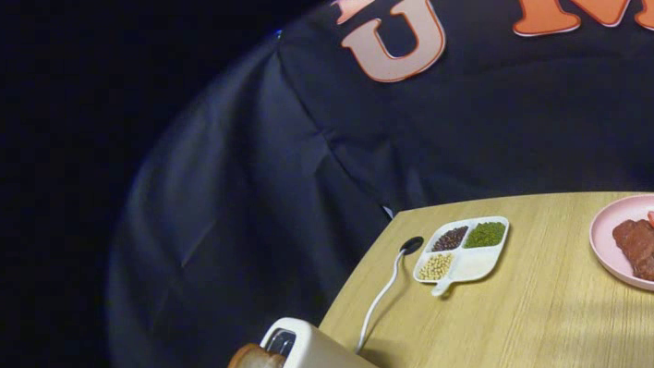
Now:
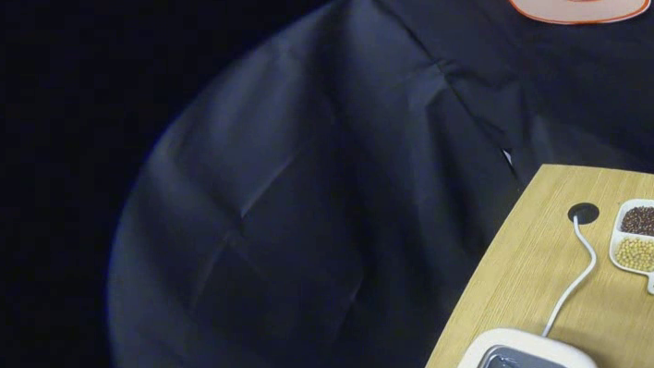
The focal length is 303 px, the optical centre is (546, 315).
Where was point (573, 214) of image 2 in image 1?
[403, 248]
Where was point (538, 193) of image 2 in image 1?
[387, 236]
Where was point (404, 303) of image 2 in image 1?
hidden
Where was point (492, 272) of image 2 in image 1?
[341, 304]
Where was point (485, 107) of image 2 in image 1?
[360, 168]
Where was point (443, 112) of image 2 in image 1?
[328, 175]
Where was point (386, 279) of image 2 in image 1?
hidden
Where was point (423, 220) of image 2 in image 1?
[320, 273]
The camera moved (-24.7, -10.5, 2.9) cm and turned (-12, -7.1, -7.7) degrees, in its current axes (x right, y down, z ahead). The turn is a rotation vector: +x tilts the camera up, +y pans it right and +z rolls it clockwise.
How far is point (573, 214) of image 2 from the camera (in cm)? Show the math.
In image 1: (403, 248)
Lens distortion: too large to triangulate
Estimated depth ~ 52.8 cm
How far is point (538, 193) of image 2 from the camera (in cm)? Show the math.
In image 1: (387, 236)
Lens distortion: too large to triangulate
Estimated depth ~ 58.4 cm
